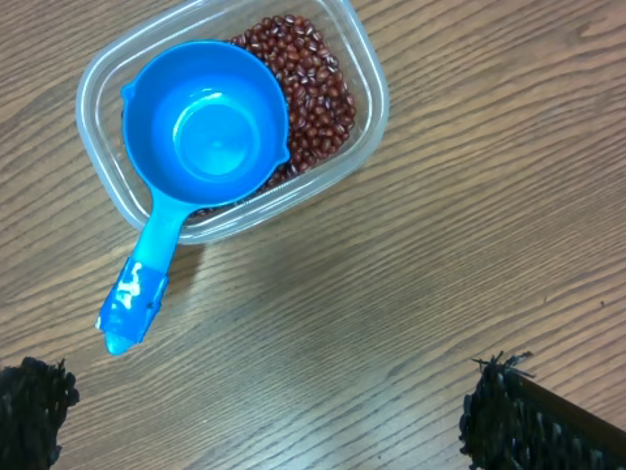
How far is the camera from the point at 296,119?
0.26 m

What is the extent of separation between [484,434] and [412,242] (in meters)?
0.22

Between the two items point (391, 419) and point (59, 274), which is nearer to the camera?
point (59, 274)

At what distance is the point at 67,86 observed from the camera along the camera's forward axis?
0.901ft

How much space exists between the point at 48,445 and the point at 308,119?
21.3cm

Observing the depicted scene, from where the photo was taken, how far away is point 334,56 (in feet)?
0.82

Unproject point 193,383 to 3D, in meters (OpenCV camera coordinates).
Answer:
(-0.087, 0.108, 0.301)

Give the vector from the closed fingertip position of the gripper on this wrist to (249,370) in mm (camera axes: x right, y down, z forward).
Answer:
(-37, 64, 211)

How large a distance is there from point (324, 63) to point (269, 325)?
7.08 inches

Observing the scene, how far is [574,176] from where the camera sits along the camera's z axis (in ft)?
1.06

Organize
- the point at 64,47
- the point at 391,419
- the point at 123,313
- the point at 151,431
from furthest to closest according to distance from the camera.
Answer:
the point at 391,419 → the point at 151,431 → the point at 64,47 → the point at 123,313

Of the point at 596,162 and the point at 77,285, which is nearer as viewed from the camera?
the point at 77,285

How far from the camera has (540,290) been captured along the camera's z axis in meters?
0.33

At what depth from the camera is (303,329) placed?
308mm

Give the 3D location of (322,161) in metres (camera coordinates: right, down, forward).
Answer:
(0.005, -0.045, 0.259)

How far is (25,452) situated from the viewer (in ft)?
0.25

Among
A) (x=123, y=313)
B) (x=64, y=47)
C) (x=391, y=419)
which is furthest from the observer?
(x=391, y=419)

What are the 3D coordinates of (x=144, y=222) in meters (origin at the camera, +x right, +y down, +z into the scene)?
(-0.090, -0.007, 0.218)

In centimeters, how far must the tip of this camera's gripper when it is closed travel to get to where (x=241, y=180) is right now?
16.5

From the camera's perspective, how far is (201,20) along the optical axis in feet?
0.73

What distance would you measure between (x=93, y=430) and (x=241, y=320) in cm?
13.6

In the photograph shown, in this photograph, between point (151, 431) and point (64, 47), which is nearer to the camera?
point (64, 47)

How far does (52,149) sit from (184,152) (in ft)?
0.34

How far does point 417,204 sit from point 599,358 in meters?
0.18

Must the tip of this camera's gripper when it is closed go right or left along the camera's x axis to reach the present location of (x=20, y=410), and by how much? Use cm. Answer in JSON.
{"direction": "left", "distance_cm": 4.6}

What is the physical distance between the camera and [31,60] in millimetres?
270

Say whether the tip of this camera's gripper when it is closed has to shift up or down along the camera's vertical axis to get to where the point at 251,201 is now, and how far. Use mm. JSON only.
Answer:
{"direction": "up", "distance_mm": 52}
